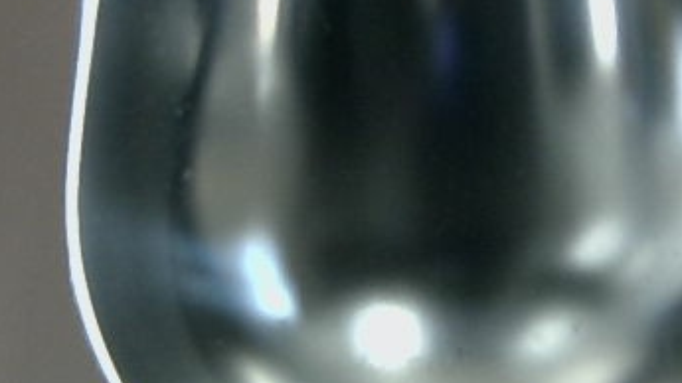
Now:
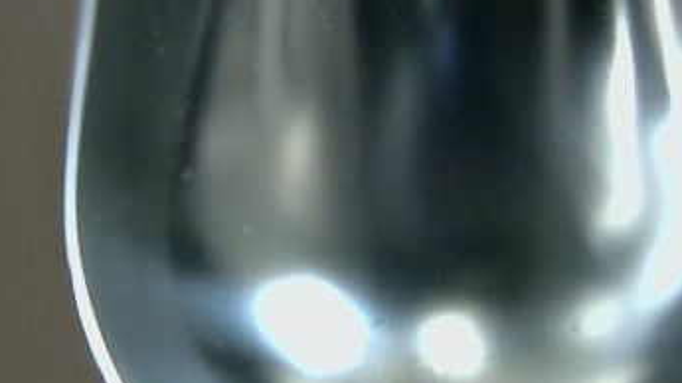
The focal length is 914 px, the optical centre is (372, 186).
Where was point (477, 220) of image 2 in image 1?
moved
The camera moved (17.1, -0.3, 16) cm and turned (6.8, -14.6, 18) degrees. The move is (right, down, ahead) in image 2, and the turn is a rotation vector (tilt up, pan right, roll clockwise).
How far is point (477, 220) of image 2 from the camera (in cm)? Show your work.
Match in image 1: it moved, so can't triangulate
Depth by eye ≈ 13.7 cm
